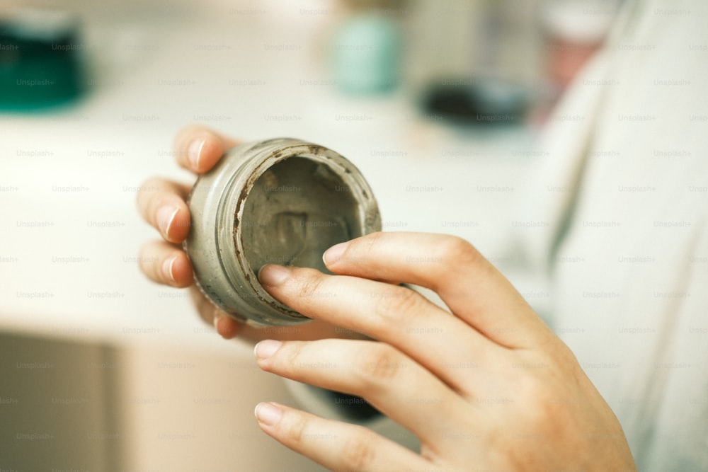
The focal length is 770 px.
- the jar at (272, 221) est. width: 6.8 cm.
- the teal container at (367, 54) distance to camera: 53.2 cm.
- the teal container at (367, 54) width across: 4.9 cm.
- the jar at (272, 221) distance from lens: 27.5 cm.
